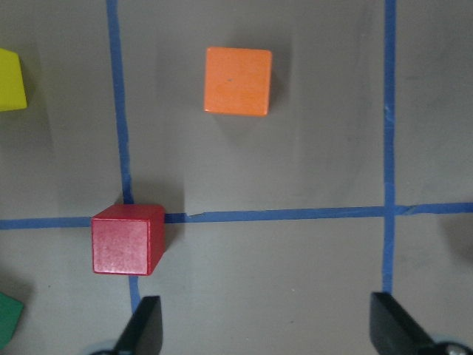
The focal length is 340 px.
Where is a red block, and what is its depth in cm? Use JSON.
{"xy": [128, 239], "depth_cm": 28.1}
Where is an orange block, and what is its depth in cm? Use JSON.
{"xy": [239, 80], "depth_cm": 25.9}
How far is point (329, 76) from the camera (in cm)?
30.4
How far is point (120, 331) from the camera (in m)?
0.347
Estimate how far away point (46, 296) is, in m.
0.342
